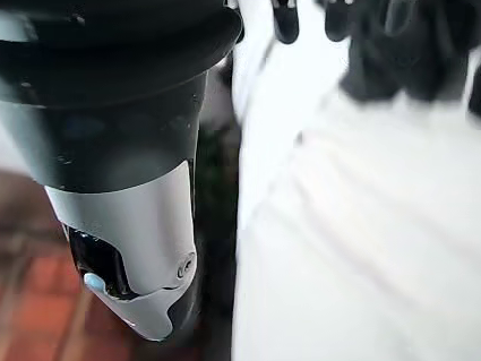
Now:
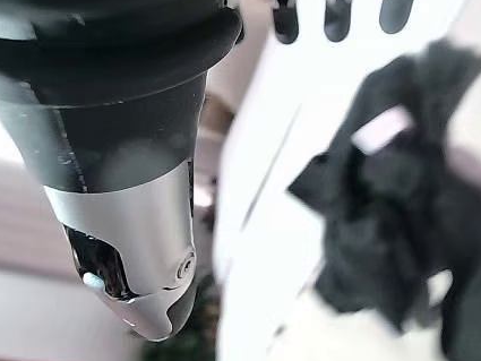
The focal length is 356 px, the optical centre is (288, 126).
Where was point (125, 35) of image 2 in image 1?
on the gripper
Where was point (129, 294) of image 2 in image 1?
on the gripper
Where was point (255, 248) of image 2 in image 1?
[282, 102]
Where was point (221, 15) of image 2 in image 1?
on the gripper
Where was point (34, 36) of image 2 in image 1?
on the gripper
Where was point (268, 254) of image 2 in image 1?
[296, 105]
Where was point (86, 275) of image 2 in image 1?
on the gripper
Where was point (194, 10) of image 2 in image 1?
on the gripper
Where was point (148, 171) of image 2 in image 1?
on the gripper
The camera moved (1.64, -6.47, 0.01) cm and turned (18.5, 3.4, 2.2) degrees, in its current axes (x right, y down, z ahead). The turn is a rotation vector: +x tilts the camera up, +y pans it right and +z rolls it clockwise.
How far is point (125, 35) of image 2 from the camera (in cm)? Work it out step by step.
Same point in image 1: it moves with the camera, so can't triangulate
Estimated depth ≈ 5.2 cm
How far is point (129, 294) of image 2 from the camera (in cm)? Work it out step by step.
Same point in image 1: it moves with the camera, so can't triangulate
Estimated depth ≈ 8.4 cm
